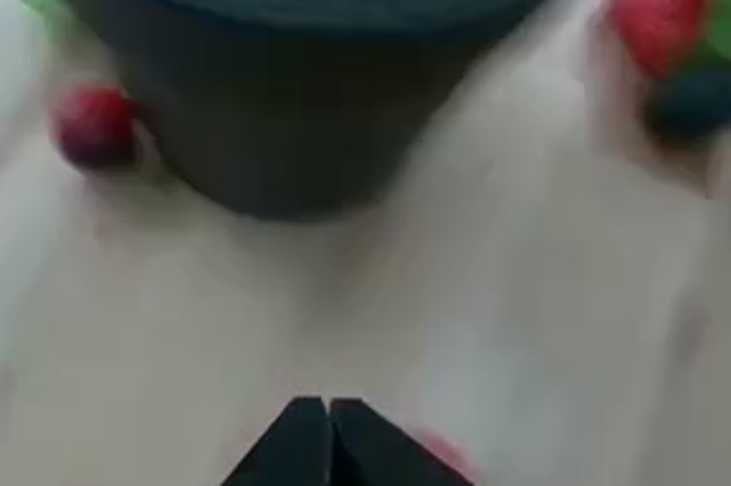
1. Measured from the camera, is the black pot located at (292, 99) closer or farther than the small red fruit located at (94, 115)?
closer
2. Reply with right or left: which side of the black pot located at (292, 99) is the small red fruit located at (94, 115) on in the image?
left
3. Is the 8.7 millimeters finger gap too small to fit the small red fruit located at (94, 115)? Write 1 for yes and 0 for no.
1
